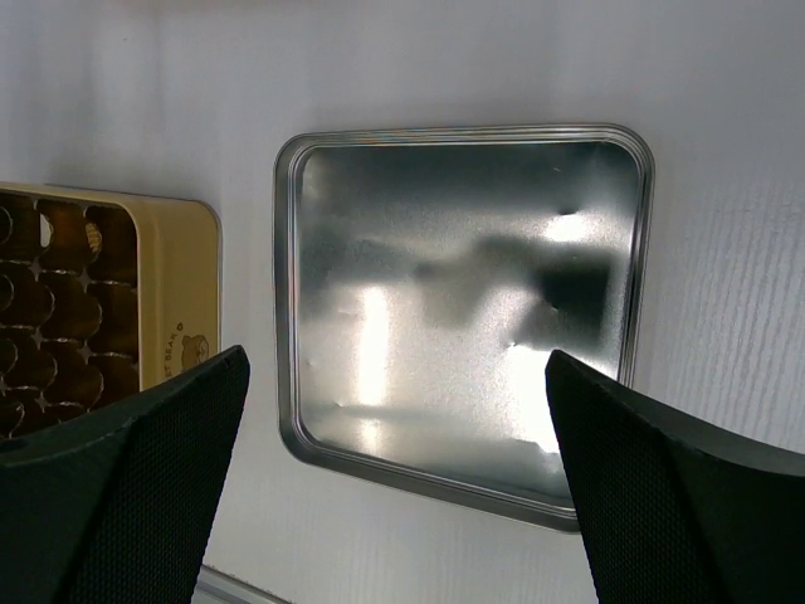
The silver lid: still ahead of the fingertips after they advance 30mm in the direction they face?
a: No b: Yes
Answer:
b
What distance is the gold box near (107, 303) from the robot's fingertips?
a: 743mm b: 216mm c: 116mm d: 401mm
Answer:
b
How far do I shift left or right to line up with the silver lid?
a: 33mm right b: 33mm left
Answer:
a
